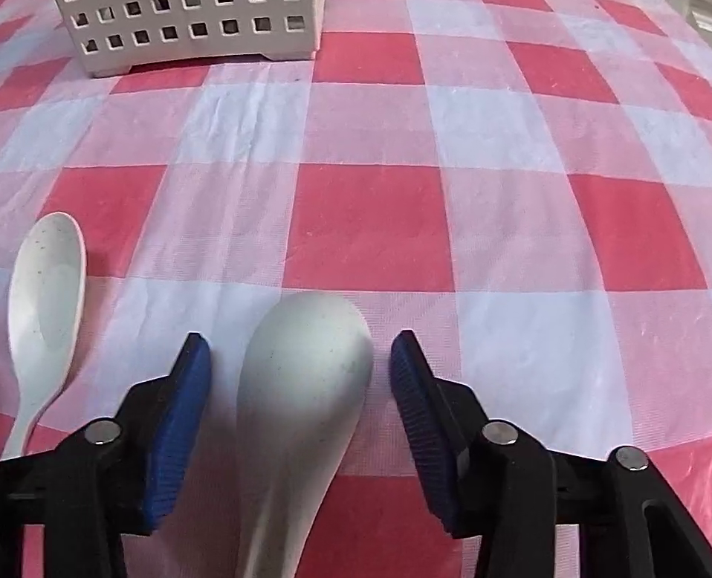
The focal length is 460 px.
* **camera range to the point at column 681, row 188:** 0.17 m
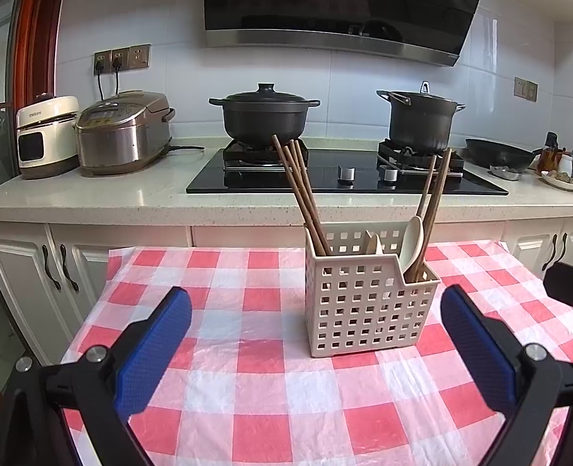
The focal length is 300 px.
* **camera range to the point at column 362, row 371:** 0.33 m
